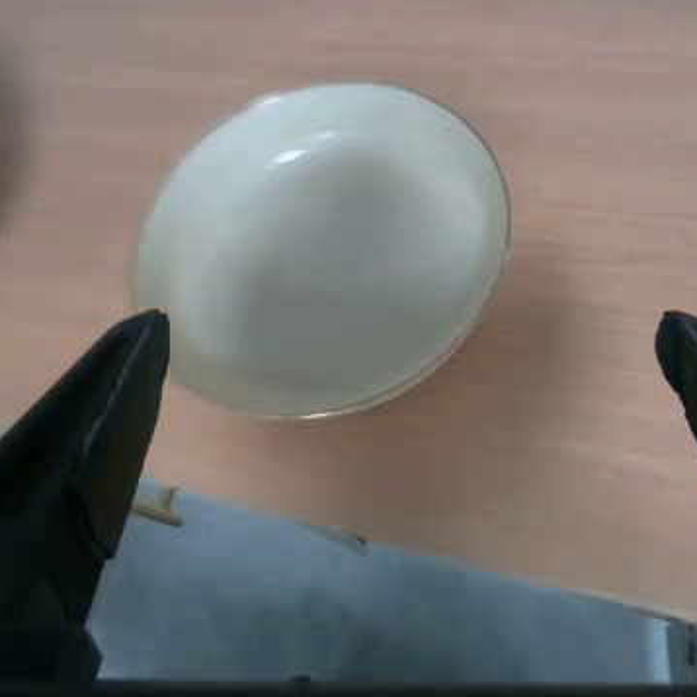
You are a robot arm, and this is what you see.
Q: How wide must the gripper open to fit around the bowl seen at [327, 231]?
A: 13.4 cm
Q: I want to know how far the bowl seen at [327, 231] is from the camera.
A: 23.2 cm
